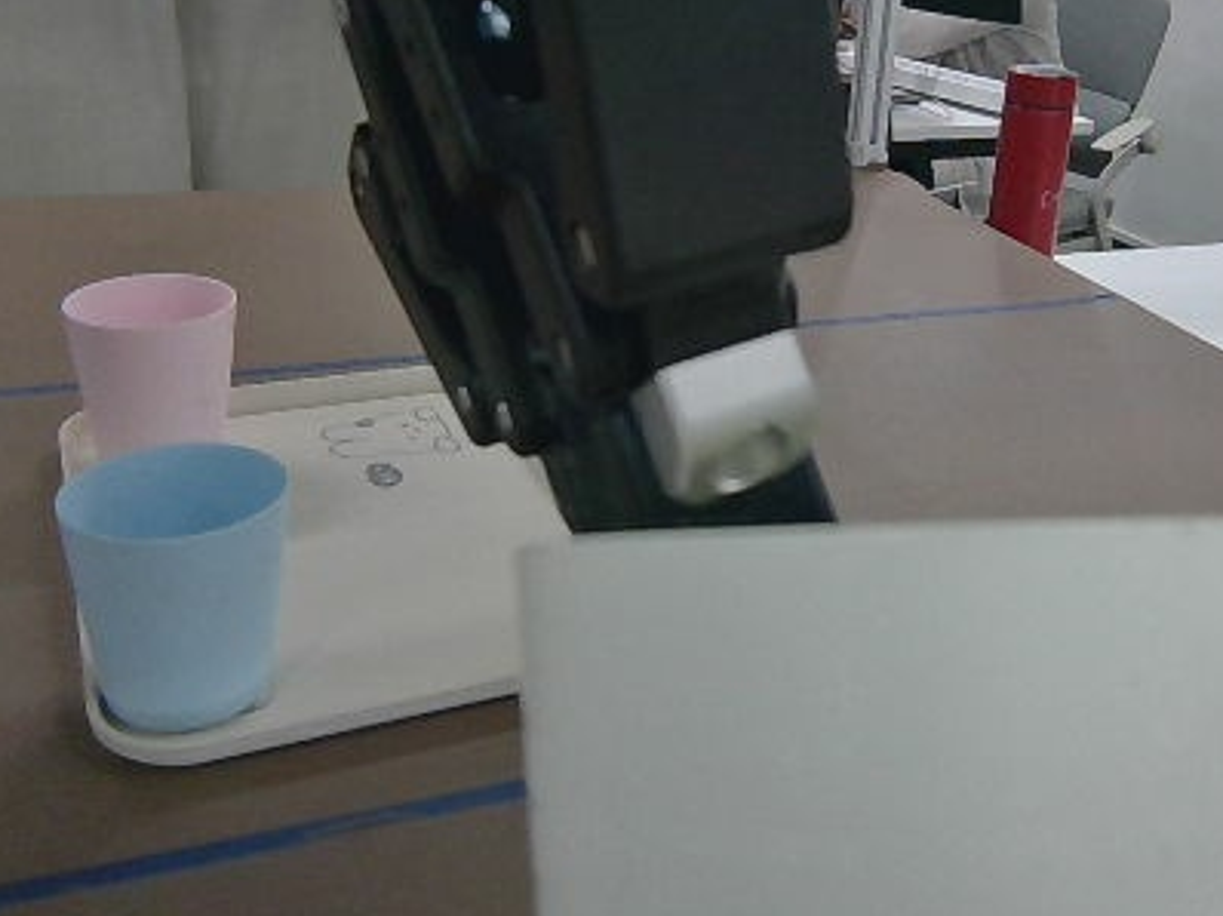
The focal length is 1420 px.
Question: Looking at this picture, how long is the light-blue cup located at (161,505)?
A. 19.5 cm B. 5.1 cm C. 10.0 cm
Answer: C.

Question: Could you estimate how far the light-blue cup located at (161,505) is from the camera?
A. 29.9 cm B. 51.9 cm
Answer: B.

